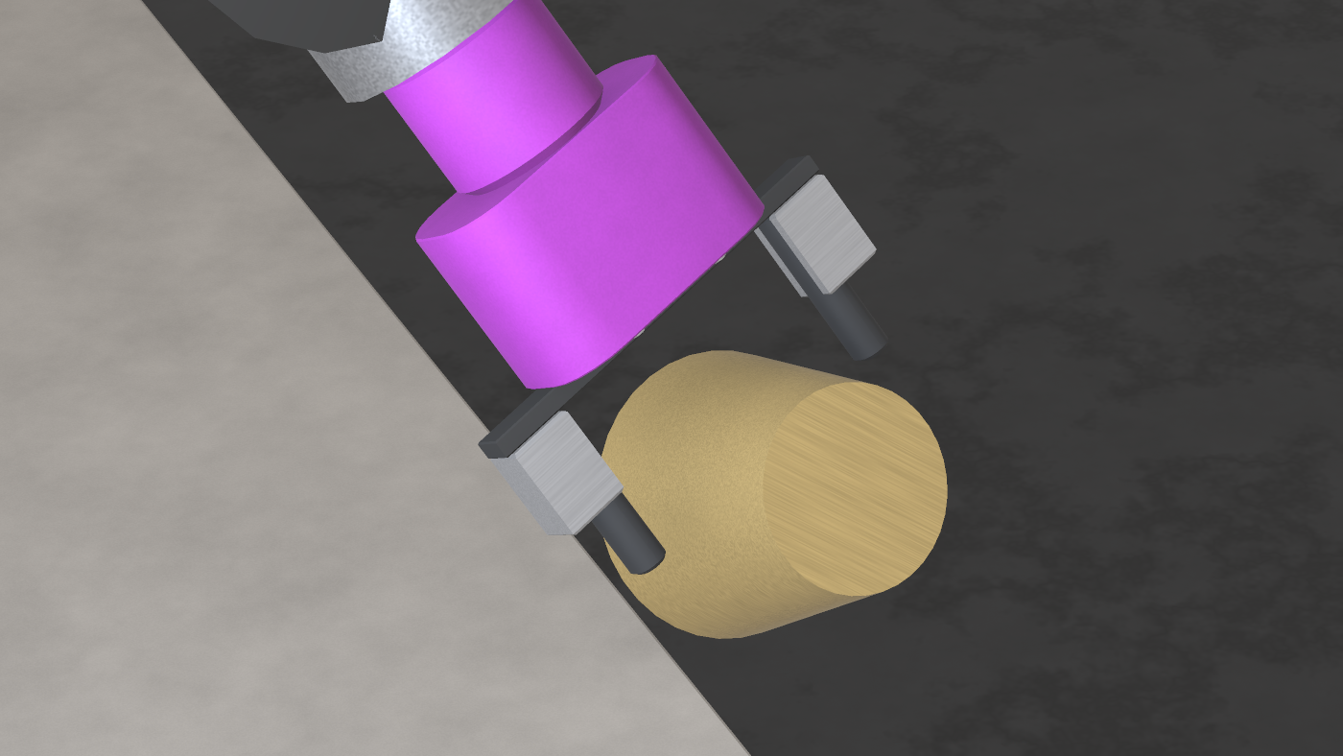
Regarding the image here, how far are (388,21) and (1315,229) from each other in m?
2.380

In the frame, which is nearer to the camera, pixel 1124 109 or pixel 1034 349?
pixel 1034 349

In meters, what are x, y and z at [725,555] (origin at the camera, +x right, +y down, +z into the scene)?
(0.015, 0.050, 1.120)

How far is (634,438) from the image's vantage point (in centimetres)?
115.2

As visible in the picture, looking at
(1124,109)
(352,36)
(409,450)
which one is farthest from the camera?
(1124,109)

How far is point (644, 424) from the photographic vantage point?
45.37 inches

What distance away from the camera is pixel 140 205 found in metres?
1.982

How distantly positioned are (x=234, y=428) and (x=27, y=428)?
0.097 meters

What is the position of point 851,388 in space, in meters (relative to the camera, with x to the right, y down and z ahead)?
(0.051, 0.003, 1.114)

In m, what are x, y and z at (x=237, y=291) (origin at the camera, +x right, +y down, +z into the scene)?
(-0.211, -0.042, 1.907)

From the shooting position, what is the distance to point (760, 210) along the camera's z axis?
1.123 meters

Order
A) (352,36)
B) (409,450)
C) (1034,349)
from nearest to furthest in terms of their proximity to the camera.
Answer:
(352,36) → (409,450) → (1034,349)

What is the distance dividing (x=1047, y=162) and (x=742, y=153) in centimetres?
27.3

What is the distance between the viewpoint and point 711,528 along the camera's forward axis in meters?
1.120

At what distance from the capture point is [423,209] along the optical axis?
3.470 metres

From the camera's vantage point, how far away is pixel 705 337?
10.723 ft

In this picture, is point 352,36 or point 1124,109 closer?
point 352,36

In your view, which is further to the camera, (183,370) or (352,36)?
(183,370)

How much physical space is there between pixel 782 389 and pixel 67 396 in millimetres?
781

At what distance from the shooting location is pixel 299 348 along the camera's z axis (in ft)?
6.102

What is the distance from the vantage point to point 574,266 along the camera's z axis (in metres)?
1.090

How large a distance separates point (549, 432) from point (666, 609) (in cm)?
8.6

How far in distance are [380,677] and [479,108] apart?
594mm
